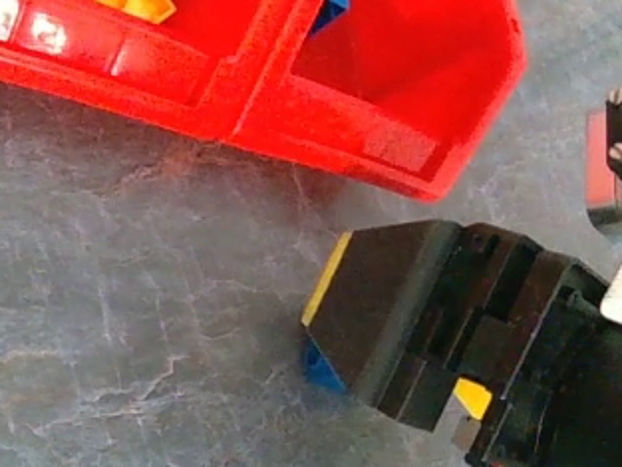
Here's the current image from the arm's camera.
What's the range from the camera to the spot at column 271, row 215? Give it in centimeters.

31.0 cm.

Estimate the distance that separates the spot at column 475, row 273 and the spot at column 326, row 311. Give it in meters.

0.049 m.

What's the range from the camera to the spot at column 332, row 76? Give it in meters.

0.362 m.

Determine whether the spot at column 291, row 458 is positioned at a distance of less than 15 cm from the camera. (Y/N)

N.

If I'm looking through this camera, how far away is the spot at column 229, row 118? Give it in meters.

0.256 m.

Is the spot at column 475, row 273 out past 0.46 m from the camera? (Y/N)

N.

